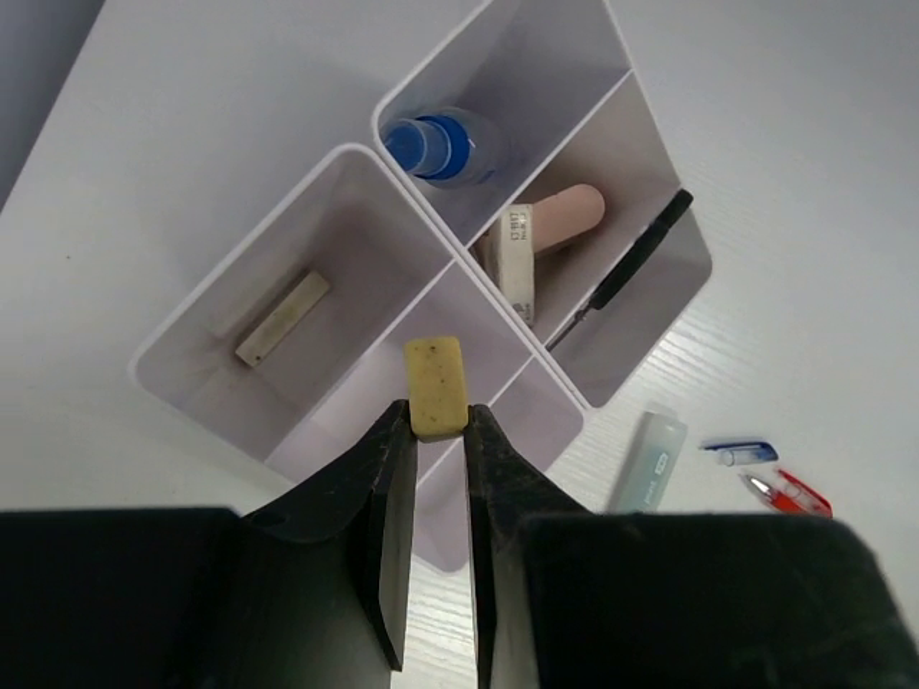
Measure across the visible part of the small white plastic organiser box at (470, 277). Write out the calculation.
True span ≈ 18.9 cm
Opposite edges: (279, 471), (645, 101)
Span in pixels = √((645 − 279)² + (471 − 101)²) = 520 px
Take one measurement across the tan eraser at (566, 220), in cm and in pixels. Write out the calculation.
True span ≈ 2.1 cm
Opposite edges: (555, 195), (574, 236)
Span in pixels = √((574 − 555)² + (236 − 195)²) = 45 px
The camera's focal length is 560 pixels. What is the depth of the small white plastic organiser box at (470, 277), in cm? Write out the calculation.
Distance from the camera = focal length × true span ÷ span in pixels = 560 × 18.9 ÷ 520 = 20.4 cm
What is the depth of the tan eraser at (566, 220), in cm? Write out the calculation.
Distance from the camera = focal length × true span ÷ span in pixels = 560 × 2.1 ÷ 45 = 26.1 cm
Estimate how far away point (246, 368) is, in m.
0.279
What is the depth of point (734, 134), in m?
0.340
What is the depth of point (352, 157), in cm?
16.6
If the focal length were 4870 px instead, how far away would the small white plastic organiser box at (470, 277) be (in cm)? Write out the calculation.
Distance from the camera = focal length × true span ÷ span in pixels = 4870 × 18.9 ÷ 520 = 177.0 cm
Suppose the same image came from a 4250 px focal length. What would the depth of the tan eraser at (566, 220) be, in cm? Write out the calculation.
Distance from the camera = focal length × true span ÷ span in pixels = 4250 × 2.1 ÷ 45 = 198.3 cm
